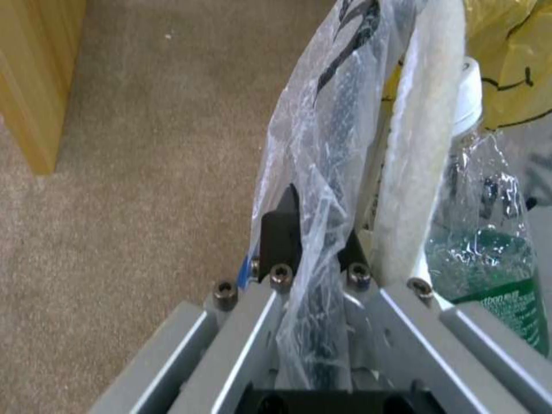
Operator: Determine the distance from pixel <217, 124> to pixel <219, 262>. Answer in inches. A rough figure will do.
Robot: 9
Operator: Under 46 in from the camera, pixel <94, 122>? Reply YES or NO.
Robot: YES
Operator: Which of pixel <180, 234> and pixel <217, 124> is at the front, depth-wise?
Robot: pixel <180, 234>
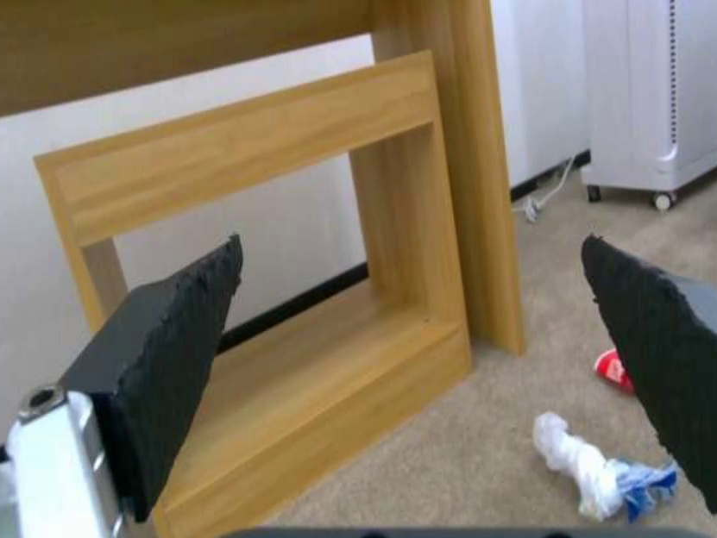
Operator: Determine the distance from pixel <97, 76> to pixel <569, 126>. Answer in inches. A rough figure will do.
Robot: 69
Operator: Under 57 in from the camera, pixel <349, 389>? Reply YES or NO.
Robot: YES
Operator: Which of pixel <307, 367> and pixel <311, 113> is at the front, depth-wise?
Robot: pixel <311, 113>
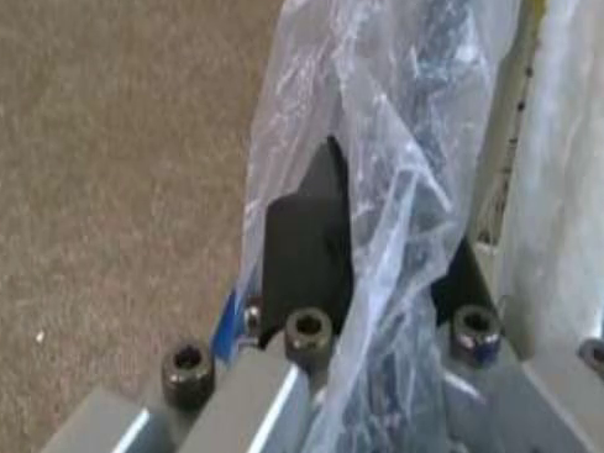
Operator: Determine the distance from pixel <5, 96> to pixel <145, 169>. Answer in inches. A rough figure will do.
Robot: 4
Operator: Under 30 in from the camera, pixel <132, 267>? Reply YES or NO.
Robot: YES
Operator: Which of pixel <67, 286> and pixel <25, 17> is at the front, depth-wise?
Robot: pixel <67, 286>
